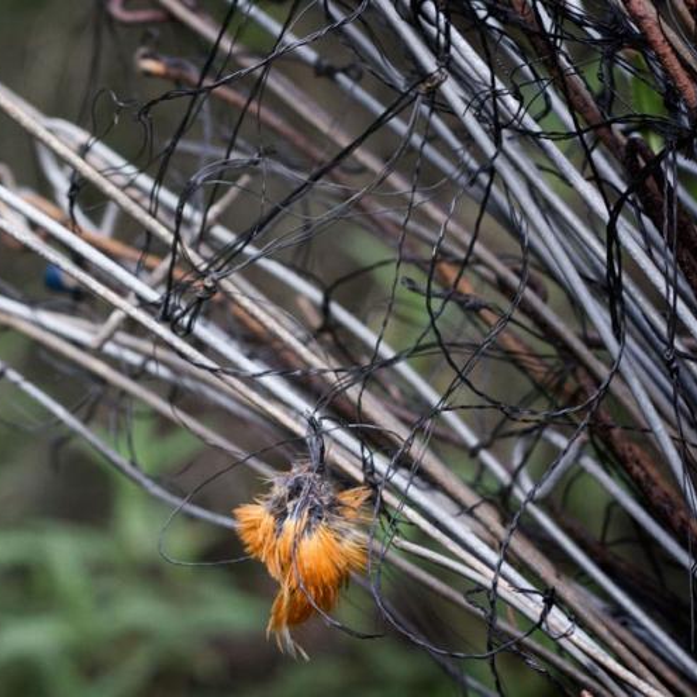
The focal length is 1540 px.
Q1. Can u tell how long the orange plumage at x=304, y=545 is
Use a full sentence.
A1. The estimated length of the orange plumage at x=304, y=545 is 58 mm.

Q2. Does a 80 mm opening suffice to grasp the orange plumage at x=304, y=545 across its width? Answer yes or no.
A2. Yes

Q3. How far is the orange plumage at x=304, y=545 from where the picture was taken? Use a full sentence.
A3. The orange plumage at x=304, y=545 sits 481 mm from the camera.

